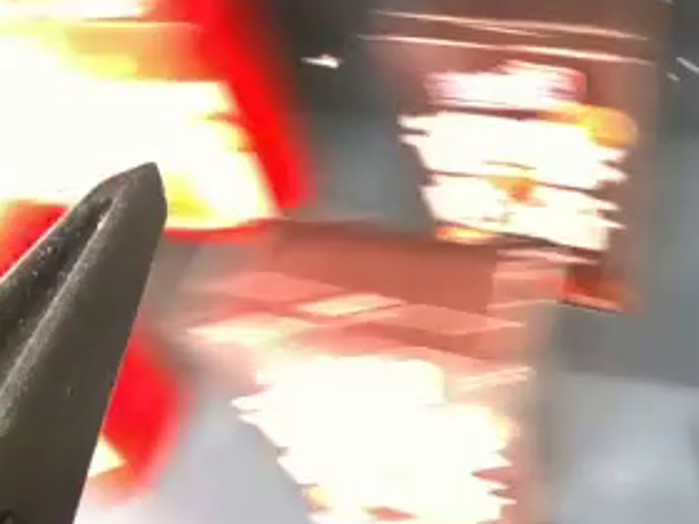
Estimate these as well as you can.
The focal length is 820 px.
please estimate depth for the red box @ <131, 73>
Give it in cm. Answer: 37.5 cm
How far away from the viewer does the spot at pixel <413, 515> sit, in cm? Answer: 30.8 cm
Which of the spot at pixel <253, 205> and the spot at pixel <41, 300> is the camera farther from? Answer: the spot at pixel <253, 205>
Is the spot at pixel <56, 328> or is the spot at pixel <250, 520> the farther one from the camera? Answer: the spot at pixel <250, 520>
